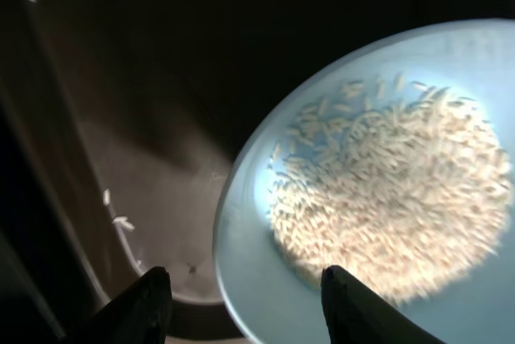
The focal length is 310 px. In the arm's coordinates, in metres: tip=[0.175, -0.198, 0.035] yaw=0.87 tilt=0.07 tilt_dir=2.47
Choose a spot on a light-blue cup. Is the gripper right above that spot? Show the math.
Light-blue cup: at (467, 311)
Going straight down, the gripper lands at: (239, 268)
Gap right in the picture ~ 0.088 m
Gap up in the picture ~ -0.025 m
Picture right, in the arm's axes = (cos(yaw), sin(yaw)) = (cos(0.87), sin(0.87)) = (0.645, 0.764)
Picture up, in the arm's axes = (-sin(yaw), cos(yaw)) = (-0.764, 0.645)
Move = gap right * picture right + gap up * picture up = 0.088 * (0.645, 0.764) + (-0.025) * (-0.764, 0.645) = (0.076, 0.051) m
New position = tip + move = (0.175, -0.198) + (0.076, 0.051) = (0.251, -0.147) m
Distance to move = sqrt(0.076**2 + 0.051**2) = 0.092 m
Lined up (within 0.02 m)? 0.092 >= 0.02, so no
